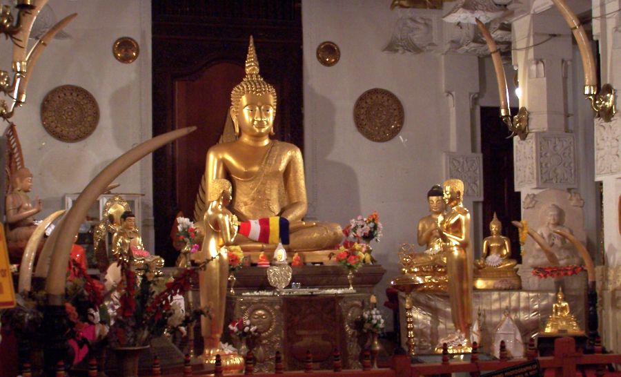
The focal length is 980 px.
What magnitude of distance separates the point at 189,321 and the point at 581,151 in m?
7.96

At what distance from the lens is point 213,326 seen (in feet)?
22.3

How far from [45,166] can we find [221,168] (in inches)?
69.6

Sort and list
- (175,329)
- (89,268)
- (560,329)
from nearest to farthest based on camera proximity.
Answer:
(175,329), (560,329), (89,268)

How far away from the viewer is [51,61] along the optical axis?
9773 mm

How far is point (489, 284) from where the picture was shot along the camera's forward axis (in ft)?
28.0

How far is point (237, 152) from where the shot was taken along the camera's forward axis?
9477mm

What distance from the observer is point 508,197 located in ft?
37.3

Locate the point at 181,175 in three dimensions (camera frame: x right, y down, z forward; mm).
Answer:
(-1349, -140, 10250)

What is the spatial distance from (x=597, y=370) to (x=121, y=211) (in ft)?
17.3

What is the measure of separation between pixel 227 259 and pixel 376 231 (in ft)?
6.05

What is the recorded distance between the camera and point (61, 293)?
3809 millimetres

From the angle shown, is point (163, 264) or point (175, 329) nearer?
point (175, 329)

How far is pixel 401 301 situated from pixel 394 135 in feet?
9.25

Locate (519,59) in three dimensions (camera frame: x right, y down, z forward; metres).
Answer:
(1.91, -1.17, 8.95)

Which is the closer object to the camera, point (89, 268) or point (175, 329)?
point (175, 329)

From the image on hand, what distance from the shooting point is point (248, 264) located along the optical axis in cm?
825

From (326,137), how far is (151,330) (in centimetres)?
652

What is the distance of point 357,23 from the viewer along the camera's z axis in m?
10.7

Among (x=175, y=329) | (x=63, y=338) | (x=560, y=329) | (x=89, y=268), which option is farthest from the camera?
(x=89, y=268)

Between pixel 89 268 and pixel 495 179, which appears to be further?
pixel 495 179

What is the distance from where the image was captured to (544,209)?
869 cm

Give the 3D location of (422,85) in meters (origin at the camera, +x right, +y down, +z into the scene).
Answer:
(1.24, -1.14, 10.91)
